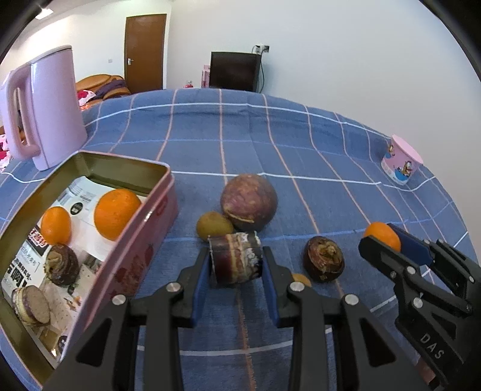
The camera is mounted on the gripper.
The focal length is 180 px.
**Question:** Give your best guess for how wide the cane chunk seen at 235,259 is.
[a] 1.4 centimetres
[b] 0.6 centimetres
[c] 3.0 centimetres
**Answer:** [c] 3.0 centimetres

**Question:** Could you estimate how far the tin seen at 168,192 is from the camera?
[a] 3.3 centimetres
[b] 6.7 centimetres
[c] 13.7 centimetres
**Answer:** [c] 13.7 centimetres

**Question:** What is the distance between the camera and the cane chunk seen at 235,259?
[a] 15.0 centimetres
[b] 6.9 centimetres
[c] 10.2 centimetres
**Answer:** [c] 10.2 centimetres

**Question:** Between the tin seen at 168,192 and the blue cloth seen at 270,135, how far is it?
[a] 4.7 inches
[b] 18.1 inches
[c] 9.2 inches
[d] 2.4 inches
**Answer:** [c] 9.2 inches

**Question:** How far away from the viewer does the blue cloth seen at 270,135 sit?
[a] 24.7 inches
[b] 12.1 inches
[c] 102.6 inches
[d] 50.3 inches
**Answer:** [b] 12.1 inches

